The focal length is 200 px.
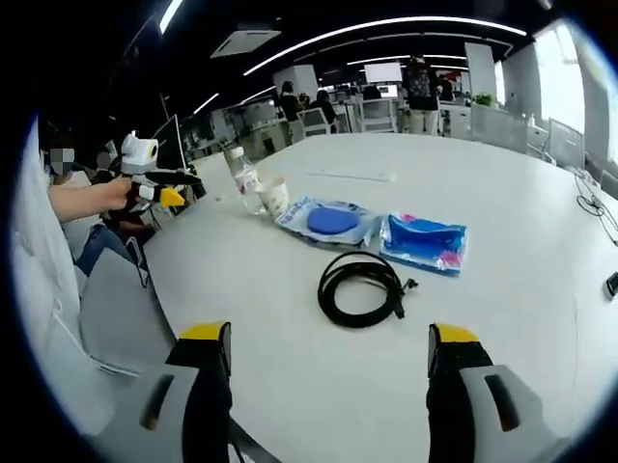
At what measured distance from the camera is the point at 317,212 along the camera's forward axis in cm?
41.8

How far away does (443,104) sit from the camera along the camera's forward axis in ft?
7.001

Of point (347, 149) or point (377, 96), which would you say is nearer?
point (347, 149)

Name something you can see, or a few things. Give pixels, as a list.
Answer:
- black coiled cable (359,289)

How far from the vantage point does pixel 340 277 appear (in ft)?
0.919

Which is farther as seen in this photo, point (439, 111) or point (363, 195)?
point (439, 111)

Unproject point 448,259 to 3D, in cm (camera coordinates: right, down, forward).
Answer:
(17.8, 3.4, 25.4)

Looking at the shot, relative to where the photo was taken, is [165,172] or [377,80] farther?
[377,80]

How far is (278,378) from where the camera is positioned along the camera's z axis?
18.7 centimetres

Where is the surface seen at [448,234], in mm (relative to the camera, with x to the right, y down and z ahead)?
(182, -3, 261)

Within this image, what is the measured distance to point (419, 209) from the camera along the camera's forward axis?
0.376 meters

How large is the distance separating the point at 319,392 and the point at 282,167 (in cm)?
77.8

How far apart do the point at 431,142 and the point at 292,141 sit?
3480 mm

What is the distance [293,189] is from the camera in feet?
1.879

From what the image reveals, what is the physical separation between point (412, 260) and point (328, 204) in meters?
0.228

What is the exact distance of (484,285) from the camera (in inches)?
8.36

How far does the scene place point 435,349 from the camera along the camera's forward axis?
81 millimetres

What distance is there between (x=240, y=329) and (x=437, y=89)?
2.959m
